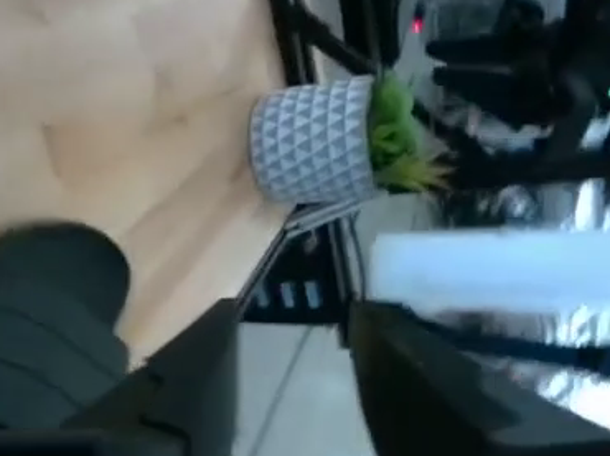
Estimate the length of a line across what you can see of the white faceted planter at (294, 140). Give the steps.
True size ≈ 11.1 cm
Edge pixels: (251, 142), (367, 138)
Size in the image = √((367 − 251)² + (142 − 138)²) = 116 px
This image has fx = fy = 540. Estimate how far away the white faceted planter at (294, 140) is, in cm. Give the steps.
Depth = focal length × true size / size in the image = 540 × 11.1 / 116 = 51.7 cm
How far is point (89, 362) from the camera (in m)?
0.254
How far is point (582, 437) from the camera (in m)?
0.055
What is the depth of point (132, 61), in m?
0.360
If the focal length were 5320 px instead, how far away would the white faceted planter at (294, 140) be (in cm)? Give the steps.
Depth = focal length × true size / size in the image = 5320 × 11.1 / 116 = 509.1 cm
